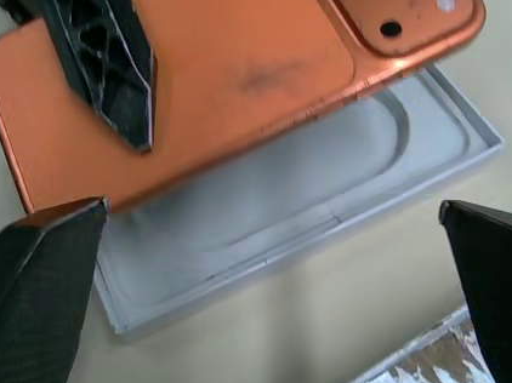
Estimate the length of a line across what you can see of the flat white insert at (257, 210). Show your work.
Real size: about 17.9 cm
Endpoints: (99, 288), (471, 105)
Size in pixels = sqrt((471 - 99)^2 + (288 - 105)^2) = 415 px
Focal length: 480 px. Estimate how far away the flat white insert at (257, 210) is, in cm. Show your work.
Distance from the camera = focal length * real size / size in pixels = 480 * 17.9 / 415 = 20.7 cm
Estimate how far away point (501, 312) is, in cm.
7.9
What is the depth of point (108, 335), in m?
0.183
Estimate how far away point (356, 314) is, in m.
0.181
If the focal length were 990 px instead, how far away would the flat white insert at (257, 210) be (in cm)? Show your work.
Distance from the camera = focal length * real size / size in pixels = 990 * 17.9 / 415 = 42.7 cm
